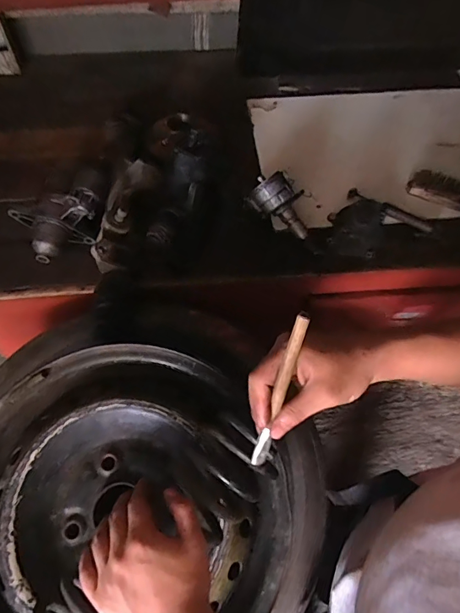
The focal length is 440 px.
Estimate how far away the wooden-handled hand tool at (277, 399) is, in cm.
37.6
